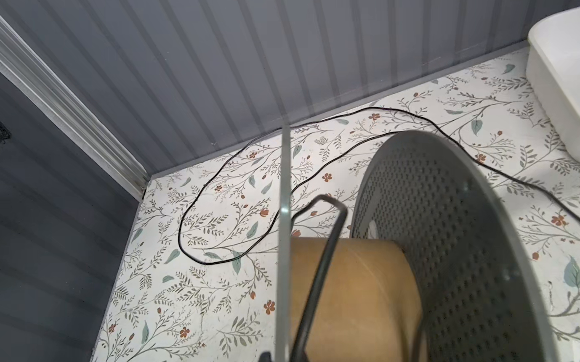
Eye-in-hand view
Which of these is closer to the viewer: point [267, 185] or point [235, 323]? point [235, 323]
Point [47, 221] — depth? 17.8 inches
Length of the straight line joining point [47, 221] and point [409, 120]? 24.5 inches
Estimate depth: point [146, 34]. 19.2 inches
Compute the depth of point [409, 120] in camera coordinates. 19.3 inches
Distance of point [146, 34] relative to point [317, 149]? 13.4 inches
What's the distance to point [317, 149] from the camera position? 20.4 inches
